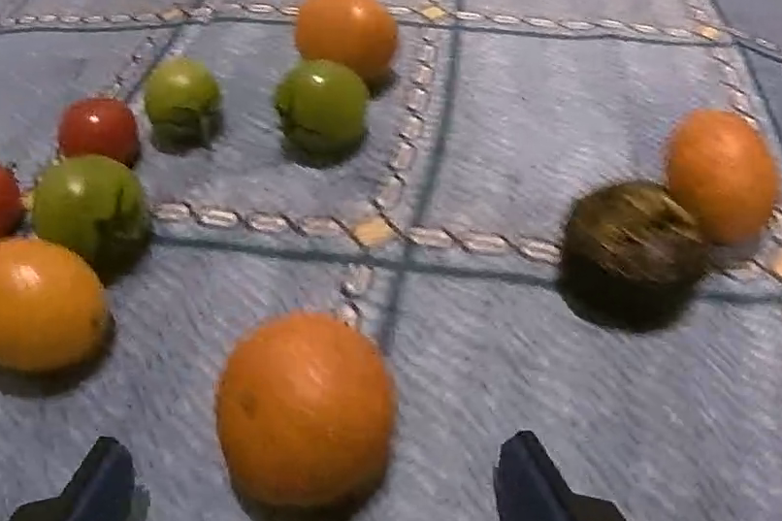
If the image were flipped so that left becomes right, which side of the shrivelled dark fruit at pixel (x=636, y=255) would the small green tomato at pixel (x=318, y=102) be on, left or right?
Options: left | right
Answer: right
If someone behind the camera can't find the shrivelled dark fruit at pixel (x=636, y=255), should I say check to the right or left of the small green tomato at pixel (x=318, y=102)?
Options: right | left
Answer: right
